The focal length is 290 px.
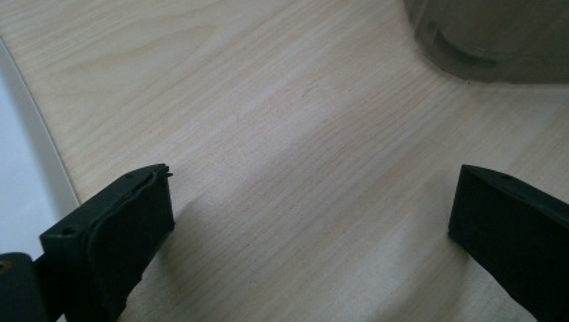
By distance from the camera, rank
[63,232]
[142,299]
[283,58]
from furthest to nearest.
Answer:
[283,58], [142,299], [63,232]

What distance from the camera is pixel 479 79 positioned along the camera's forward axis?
0.128 metres

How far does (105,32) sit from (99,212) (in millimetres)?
119

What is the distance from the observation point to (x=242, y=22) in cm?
14.3

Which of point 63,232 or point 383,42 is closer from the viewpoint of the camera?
point 63,232

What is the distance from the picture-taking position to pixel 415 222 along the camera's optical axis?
0.333ft

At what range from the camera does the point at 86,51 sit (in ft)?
0.445

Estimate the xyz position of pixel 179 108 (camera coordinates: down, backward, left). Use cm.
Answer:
(-2.2, -12.2, 4.4)

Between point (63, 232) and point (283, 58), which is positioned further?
point (283, 58)

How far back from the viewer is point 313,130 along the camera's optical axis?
0.117 metres

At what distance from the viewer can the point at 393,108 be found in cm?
12.2

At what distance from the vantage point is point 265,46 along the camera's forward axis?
13.6cm

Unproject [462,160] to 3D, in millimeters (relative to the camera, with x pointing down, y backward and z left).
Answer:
(0, -111, -68)

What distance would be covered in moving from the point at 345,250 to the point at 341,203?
16 mm

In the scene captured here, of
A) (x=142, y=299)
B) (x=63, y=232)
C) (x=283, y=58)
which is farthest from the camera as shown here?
(x=283, y=58)

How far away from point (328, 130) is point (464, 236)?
0.059 meters

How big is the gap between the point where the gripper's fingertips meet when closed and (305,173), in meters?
0.005

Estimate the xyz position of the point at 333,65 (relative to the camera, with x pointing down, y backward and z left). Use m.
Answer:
(-0.044, -0.132, -0.022)

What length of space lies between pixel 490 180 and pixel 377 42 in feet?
0.292

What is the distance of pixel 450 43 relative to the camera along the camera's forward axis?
0.445 feet

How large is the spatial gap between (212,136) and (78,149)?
5.3 centimetres

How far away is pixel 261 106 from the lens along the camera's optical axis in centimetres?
12.2

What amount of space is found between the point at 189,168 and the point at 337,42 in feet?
0.292

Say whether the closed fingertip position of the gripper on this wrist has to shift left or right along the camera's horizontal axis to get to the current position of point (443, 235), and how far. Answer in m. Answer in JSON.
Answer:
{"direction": "right", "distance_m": 0.045}

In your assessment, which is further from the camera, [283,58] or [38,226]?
[283,58]

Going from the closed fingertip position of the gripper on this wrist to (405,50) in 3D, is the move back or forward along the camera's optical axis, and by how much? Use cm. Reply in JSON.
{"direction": "forward", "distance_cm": 2.2}

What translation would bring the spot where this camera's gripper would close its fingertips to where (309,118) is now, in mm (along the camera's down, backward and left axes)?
(-25, -6, 0)
